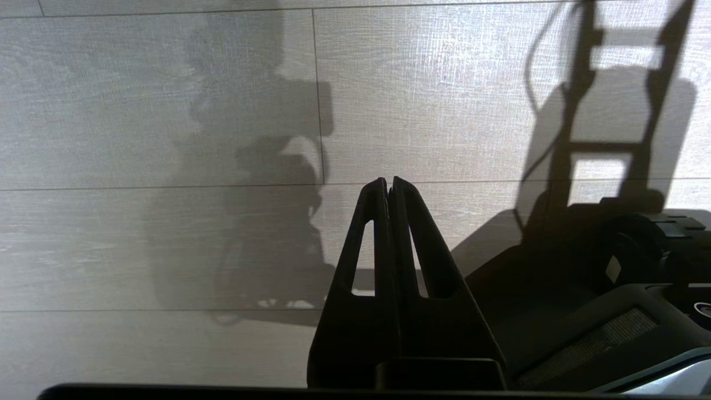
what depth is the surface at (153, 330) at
55.9 cm
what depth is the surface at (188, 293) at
52.7 cm
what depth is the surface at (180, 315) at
54.5 cm
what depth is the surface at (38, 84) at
41.2 cm
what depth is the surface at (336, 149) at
43.3 cm
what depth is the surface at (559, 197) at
45.2 cm
